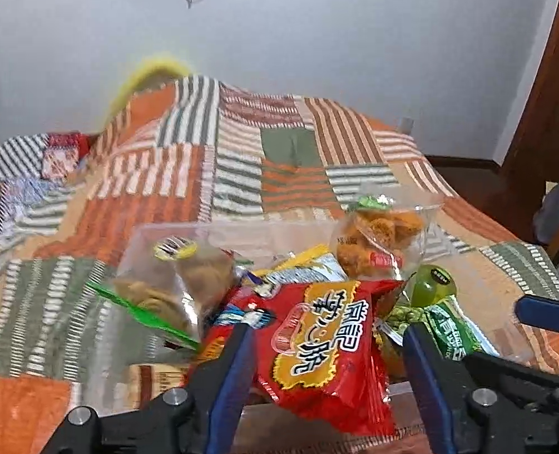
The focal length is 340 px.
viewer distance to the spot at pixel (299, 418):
0.157 metres
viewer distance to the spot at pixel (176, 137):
0.527 metres
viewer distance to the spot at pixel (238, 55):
1.344 metres
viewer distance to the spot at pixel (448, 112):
1.759 metres
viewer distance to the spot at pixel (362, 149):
0.633 metres
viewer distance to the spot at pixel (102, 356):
0.227 metres
